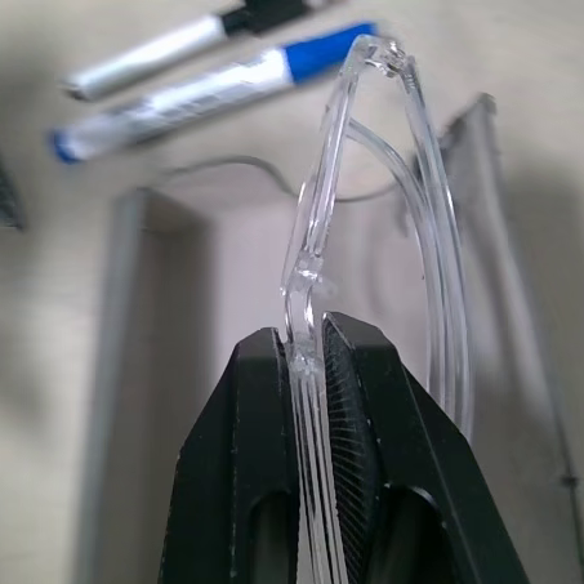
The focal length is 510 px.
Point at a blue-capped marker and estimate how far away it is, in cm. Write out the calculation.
Pixel: (284, 67)
Opposite edges: (209, 73), (222, 111)
Span in the image = sqrt((222 - 209)**2 + (111 - 73)**2) = 40 px
Real span ~ 1.4 cm
Distance from the camera = focal length * real span / span in the image = 510 * 1.4 / 40 = 17.9 cm
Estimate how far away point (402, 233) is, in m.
0.156
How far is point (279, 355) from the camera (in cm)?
8.0
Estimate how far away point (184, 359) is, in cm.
16.8
